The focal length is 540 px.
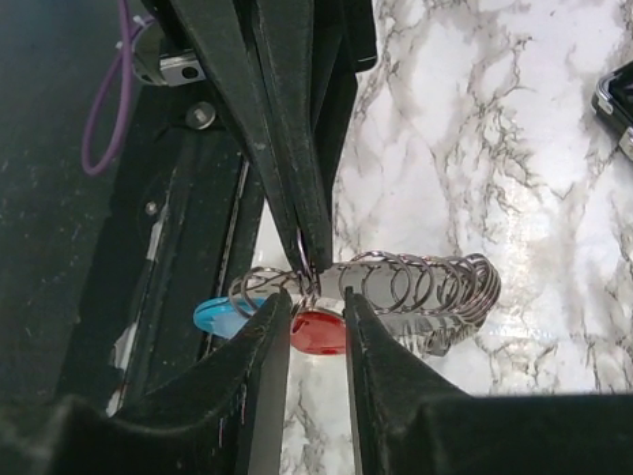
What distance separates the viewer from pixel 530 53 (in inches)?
18.38

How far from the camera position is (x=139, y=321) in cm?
47.0

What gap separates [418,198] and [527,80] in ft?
0.473

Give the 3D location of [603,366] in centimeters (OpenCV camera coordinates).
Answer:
(20.5, 9.2, 37.2)

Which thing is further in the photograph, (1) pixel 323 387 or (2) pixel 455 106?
(2) pixel 455 106

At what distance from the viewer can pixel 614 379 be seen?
0.368 meters

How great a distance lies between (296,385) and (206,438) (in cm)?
36.8

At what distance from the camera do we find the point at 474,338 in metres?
0.400

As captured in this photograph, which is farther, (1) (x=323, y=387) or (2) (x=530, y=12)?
(2) (x=530, y=12)

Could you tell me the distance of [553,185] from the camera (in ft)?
1.388

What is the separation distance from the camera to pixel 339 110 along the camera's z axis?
0.184 meters

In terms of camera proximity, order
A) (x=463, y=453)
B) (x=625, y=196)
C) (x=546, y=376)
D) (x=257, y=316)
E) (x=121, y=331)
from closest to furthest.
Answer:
(x=463, y=453) → (x=257, y=316) → (x=546, y=376) → (x=625, y=196) → (x=121, y=331)

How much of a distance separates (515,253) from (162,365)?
0.994 ft

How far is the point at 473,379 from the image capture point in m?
0.391

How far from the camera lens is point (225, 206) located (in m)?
0.491

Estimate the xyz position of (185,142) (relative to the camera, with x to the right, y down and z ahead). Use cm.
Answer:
(-12.6, -9.2, 52.1)

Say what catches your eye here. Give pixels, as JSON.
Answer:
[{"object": "coil", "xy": [422, 283]}]

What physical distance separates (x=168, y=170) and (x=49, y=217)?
128mm
